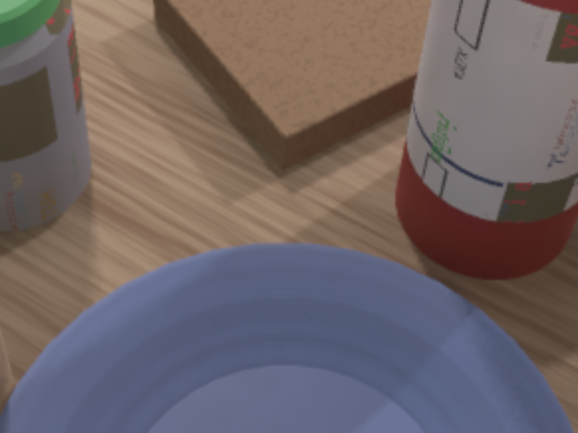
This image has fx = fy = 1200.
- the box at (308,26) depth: 53.0 centimeters.
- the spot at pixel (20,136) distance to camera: 43.7 centimeters.
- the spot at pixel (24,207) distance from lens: 46.9 centimeters.
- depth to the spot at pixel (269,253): 46.2 centimeters.
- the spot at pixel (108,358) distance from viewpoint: 43.9 centimeters.
